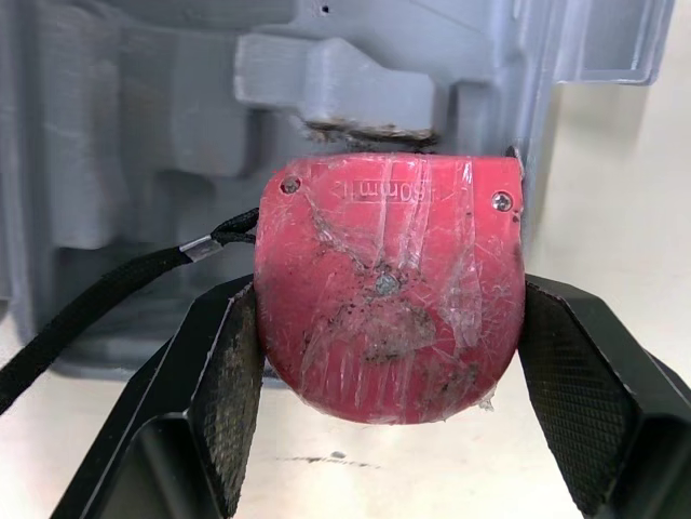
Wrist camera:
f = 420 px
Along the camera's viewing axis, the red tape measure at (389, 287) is 83 mm out.
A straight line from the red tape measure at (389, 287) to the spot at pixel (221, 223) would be 50 mm long.
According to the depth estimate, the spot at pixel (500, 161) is 89 mm from the camera.
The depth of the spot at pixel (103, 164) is 98 mm.
